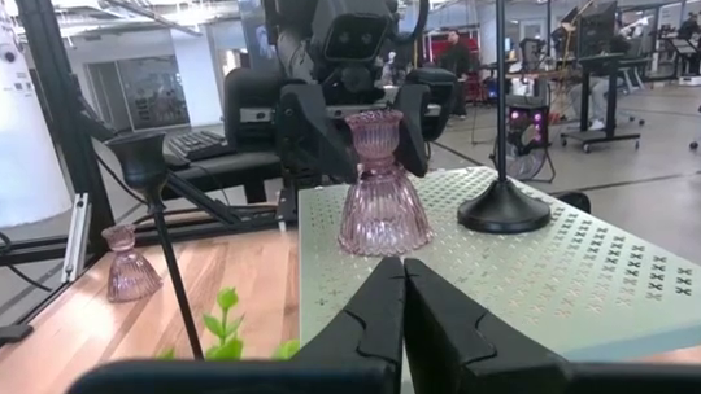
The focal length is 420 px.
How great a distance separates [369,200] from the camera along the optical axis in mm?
285

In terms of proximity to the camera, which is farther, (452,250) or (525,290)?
(452,250)

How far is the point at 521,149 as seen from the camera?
3745 mm

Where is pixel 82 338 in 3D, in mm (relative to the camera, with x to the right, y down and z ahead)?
(-304, 162, 483)

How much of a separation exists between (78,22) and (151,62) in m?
0.733

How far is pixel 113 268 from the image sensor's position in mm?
580

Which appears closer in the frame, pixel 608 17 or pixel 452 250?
pixel 452 250

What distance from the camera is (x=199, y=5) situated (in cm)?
428.7

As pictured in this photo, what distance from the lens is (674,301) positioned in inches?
7.60

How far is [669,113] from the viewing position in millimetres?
5274

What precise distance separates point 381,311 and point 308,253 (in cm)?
22.6

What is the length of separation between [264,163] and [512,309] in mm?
937

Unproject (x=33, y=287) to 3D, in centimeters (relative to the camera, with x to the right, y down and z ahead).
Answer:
(-47.4, 13.5, 63.9)

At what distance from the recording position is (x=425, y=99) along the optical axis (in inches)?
13.04

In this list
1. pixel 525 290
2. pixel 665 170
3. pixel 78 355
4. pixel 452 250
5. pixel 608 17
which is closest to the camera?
pixel 525 290

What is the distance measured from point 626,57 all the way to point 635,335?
5.150 m

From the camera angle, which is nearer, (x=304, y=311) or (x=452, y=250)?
(x=304, y=311)

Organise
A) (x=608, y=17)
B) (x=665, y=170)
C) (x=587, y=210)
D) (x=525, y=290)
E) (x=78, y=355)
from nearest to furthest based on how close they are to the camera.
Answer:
(x=525, y=290) < (x=78, y=355) < (x=587, y=210) < (x=665, y=170) < (x=608, y=17)

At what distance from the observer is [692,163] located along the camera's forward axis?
144.47 inches

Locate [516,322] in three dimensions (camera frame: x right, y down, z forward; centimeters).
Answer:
(7.8, 5.9, 19.4)

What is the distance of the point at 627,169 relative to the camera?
374.6 cm

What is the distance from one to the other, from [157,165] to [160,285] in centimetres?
40.9

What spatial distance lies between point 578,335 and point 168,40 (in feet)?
15.890
